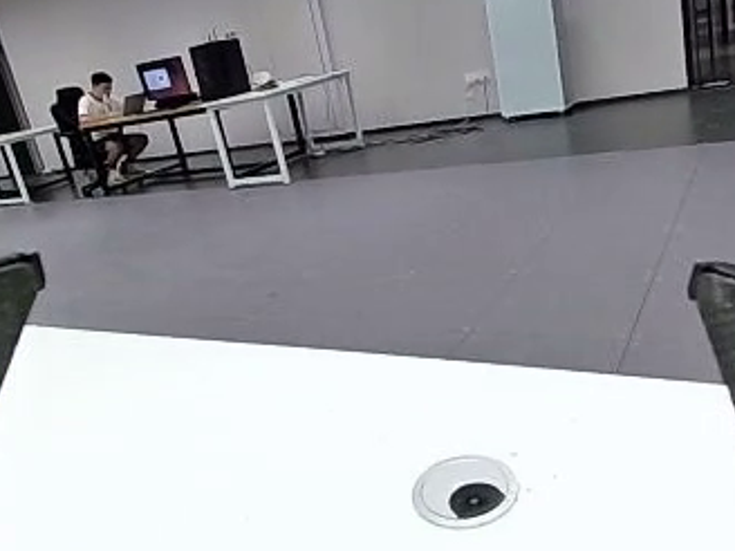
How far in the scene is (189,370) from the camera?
24.36 inches

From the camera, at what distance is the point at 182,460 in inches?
18.76

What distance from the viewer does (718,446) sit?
14.79 inches

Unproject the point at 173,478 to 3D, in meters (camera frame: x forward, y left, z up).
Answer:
(0.457, 0.127, -0.132)

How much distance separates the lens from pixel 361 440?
45.4cm

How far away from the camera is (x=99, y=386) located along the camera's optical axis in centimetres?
62.6

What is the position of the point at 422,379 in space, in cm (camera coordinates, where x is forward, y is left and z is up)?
(51.2, -4.1, -7.7)

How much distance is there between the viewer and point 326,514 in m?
0.393

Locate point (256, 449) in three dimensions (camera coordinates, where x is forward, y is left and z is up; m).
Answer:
(0.469, 0.075, -0.116)

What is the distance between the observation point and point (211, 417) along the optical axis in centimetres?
52.7

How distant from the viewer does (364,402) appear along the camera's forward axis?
0.498 meters

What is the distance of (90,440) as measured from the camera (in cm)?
53.1
